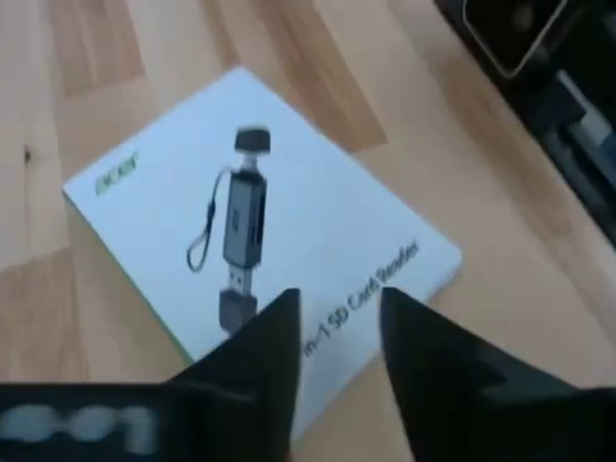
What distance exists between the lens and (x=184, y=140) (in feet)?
0.525

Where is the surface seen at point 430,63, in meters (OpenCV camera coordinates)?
(0.057, -0.079, 0.195)

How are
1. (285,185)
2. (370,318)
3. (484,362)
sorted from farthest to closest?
(285,185) > (370,318) > (484,362)

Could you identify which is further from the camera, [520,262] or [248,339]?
[520,262]

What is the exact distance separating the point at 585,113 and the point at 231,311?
16.4 cm

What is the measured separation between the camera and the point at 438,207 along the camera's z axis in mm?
162

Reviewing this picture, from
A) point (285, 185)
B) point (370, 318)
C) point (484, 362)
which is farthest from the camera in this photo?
point (285, 185)

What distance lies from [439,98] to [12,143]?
0.192 metres

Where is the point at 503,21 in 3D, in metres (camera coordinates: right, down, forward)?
(0.080, -0.086, 0.170)

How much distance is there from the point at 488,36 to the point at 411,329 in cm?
15.4

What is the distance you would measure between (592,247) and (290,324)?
0.129m

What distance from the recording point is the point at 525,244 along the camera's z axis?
154 mm

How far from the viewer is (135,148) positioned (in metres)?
0.160

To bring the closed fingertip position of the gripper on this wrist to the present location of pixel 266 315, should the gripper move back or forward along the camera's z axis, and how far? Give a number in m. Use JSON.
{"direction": "back", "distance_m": 0.023}

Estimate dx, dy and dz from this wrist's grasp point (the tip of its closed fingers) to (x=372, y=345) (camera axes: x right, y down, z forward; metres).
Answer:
(0.010, 0.014, 0.015)

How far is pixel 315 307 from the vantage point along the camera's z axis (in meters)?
0.130

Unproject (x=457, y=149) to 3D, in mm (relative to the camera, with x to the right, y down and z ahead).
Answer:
(62, -34, 174)

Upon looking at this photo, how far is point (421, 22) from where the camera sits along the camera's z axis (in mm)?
207

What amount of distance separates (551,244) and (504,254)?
0.018m

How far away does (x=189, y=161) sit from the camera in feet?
0.510

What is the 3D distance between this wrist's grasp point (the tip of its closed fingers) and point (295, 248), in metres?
0.035

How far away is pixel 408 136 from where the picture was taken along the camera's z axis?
177 millimetres

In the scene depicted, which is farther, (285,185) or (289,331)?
(285,185)

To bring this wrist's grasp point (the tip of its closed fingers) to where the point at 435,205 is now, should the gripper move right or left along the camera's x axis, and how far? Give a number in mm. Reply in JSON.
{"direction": "right", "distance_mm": 40}

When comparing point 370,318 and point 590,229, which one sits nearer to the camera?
point 370,318

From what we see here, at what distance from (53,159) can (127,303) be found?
7.9 centimetres

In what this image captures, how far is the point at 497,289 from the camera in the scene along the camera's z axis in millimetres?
147
